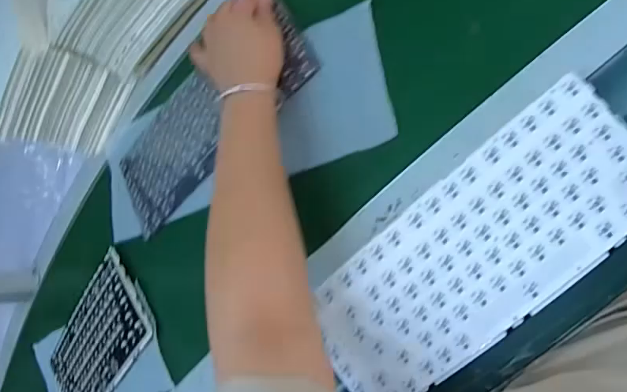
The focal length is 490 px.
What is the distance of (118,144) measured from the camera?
62.4 cm

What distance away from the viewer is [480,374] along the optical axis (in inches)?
14.34

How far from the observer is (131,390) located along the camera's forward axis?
602 mm

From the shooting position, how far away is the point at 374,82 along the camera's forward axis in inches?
16.27

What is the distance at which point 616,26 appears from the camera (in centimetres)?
31.5

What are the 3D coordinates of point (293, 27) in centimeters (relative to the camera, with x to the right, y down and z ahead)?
(-2.9, -17.1, 48.3)

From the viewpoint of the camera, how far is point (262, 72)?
459mm

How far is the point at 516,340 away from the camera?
1.140 feet

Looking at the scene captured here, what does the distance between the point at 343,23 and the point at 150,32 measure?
0.252m

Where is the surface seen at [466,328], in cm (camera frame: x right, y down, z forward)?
(11.4, 10.4, 35.1)

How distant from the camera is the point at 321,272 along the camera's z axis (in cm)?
43.1

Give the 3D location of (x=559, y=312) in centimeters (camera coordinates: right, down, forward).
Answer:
(18.6, 9.3, 33.3)

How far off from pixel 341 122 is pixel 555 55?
0.195 metres

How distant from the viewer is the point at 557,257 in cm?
31.7
